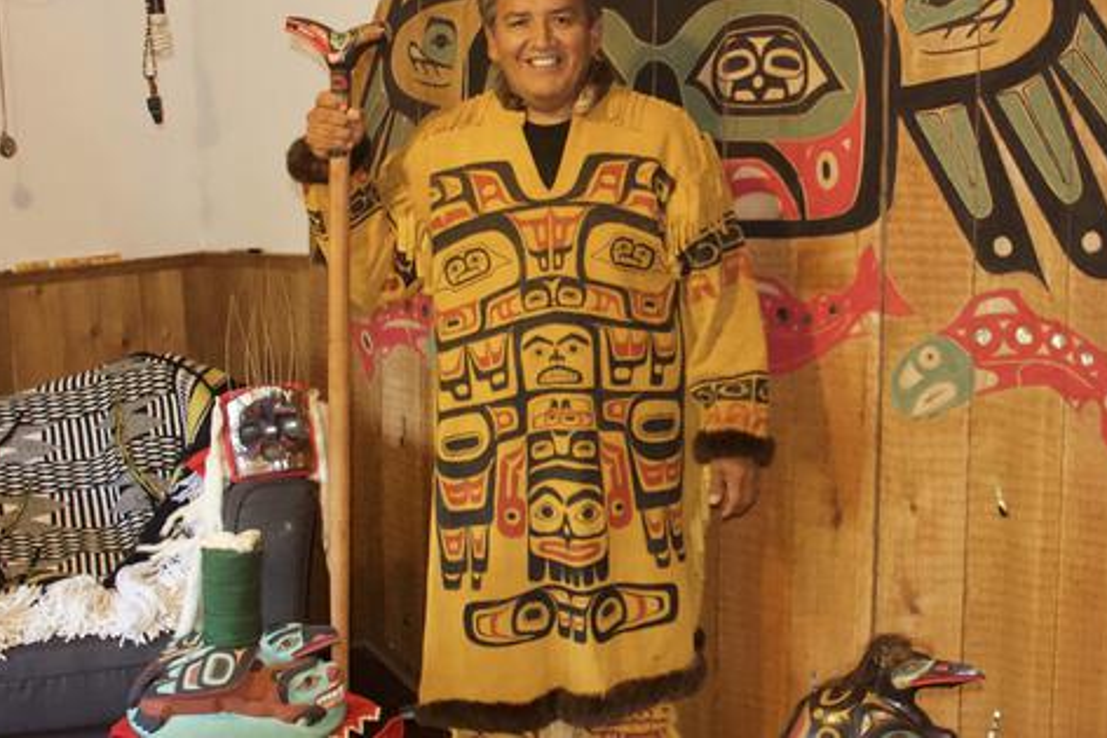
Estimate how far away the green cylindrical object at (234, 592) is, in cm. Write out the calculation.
Edges: (231, 549), (230, 648)
Actual size ≈ 11.4 cm
Size in pixels = √((231 - 230)² + (648 - 549)²) = 99 px
Focal length ≈ 1300 px
Depth = focal length × actual size / size in pixels = 1300 × 11.4 / 99 = 149.7 cm
